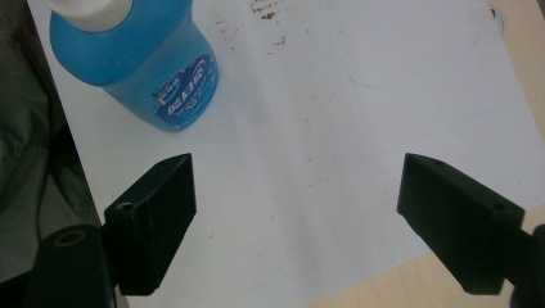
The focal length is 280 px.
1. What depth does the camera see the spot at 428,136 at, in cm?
32.1 cm
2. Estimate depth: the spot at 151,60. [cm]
15.0 cm
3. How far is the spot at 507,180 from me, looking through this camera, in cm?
32.5 cm
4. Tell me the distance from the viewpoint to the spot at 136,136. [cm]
29.3 cm
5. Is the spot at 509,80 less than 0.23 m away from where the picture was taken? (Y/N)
N
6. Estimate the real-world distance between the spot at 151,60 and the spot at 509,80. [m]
0.401 m
